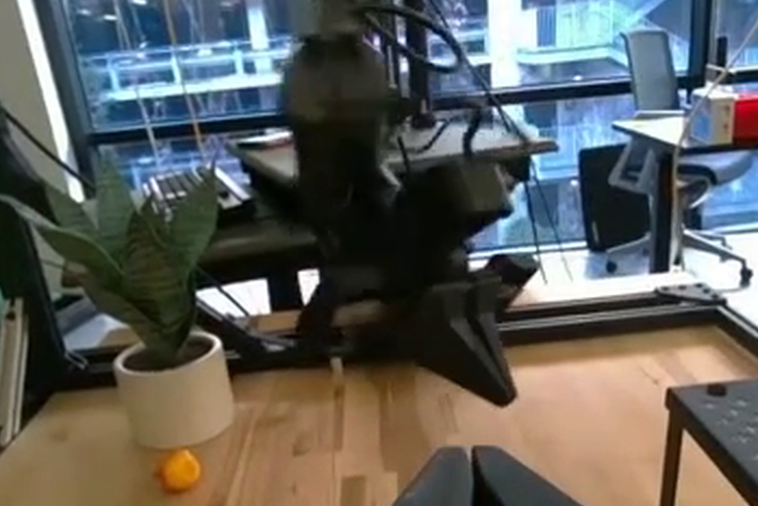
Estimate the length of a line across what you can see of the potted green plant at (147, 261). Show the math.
True span ≈ 23.9 cm
Edges: (97, 172), (232, 413)
Apparent span = √((232 - 97)² + (413 - 172)²) = 276 px
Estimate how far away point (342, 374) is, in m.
0.736
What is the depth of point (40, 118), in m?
3.370
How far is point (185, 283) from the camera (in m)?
0.594
